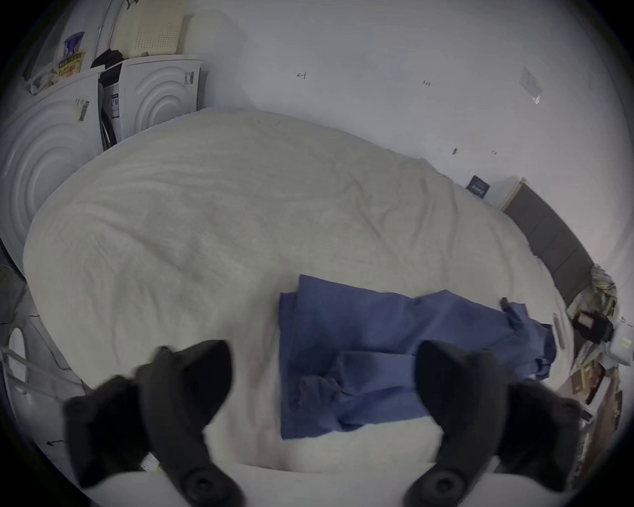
How far into the scene is pixel x=212, y=265, counting from the camera? (Unit: centimetres) Return JSON.
Answer:
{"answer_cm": 20.9}
How far into the scene is pixel x=468, y=117, counting from the camera? (Unit: centimetres) Return JSON.
Answer:
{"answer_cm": 71.1}
How far into the scene is pixel x=361, y=420, counting from the camera? (Unit: centimetres) Return JSON.
Answer:
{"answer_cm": 13.7}
How far into the scene is pixel x=388, y=406, counting from the camera? (Unit: centimetres) Return JSON.
Answer:
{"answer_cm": 14.7}
How far into the scene is pixel x=420, y=179, counting from the camera? (Unit: centimetres) Return JSON.
Answer:
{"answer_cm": 65.1}
How far into the scene is pixel x=203, y=304, counting from the camera? (Unit: centimetres) Return JSON.
Answer:
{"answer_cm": 17.7}
In the actual world, pixel x=361, y=420 is how far from pixel x=222, y=126? (Unit: centimetres) Return JSON.
Answer:
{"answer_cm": 80.8}
For this image, determine the depth of pixel x=222, y=126. (Unit: centimetres) Return JSON.
Answer:
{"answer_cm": 53.3}
